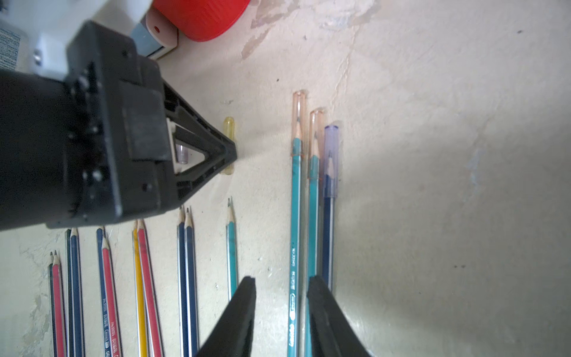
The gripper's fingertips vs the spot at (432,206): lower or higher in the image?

The gripper's fingertips are lower in the image.

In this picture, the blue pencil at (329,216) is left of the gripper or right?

It's right for the blue pencil at (329,216).

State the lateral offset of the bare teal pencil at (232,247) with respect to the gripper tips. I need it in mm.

Around 41 mm to the left.

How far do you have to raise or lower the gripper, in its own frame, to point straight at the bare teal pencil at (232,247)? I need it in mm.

Shift 31 mm down.

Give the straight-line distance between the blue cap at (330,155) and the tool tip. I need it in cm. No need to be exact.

Estimated at 9 cm.

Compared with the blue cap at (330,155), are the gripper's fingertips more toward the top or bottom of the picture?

The gripper's fingertips are closer to the bottom edge than the blue cap at (330,155).

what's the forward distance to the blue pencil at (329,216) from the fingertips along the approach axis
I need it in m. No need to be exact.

0.05 m.

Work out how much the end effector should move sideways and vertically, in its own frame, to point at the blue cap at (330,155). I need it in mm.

You'd move 33 mm to the right and 37 mm up.

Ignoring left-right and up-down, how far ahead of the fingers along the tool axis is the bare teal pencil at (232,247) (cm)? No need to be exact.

Roughly 6 cm.

